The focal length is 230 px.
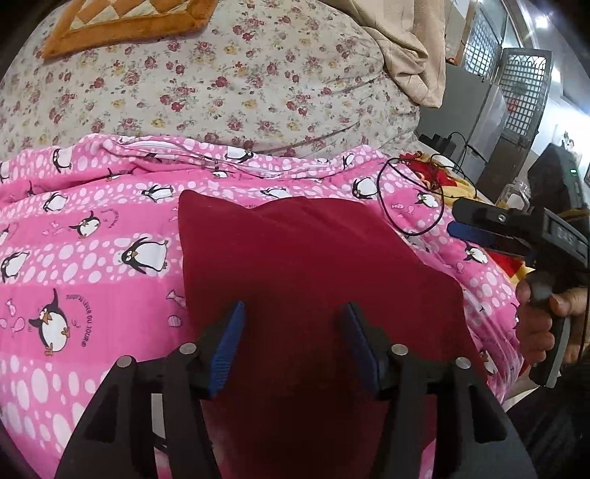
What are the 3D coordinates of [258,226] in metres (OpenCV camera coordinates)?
(-0.027, -0.015, 0.164)

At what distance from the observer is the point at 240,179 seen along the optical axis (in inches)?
14.24

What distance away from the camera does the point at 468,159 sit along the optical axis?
72.6 cm

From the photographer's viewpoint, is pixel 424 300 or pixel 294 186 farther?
pixel 294 186

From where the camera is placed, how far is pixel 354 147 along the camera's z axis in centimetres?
48.4

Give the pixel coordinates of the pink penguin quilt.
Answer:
(92,280)

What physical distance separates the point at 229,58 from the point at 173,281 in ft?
1.419

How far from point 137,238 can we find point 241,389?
17.7cm

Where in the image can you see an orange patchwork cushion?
(121, 22)

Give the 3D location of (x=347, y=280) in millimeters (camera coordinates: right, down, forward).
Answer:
(33, 21, 141)

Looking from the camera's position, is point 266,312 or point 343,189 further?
point 343,189

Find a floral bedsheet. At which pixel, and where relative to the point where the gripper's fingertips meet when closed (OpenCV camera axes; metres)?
(239, 81), offset (-0.109, -0.357, 0.214)

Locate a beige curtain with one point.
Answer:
(413,55)

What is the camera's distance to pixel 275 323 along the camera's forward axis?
0.115 m

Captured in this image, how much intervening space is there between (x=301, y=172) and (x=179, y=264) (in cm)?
30.5

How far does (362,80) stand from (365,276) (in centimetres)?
58.7

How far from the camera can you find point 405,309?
13.2cm

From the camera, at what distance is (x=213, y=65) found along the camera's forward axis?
1.026 feet

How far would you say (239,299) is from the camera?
123 millimetres

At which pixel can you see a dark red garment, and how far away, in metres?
[302, 265], 0.144 metres

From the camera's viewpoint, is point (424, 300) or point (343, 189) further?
point (343, 189)

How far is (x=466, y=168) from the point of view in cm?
76.9
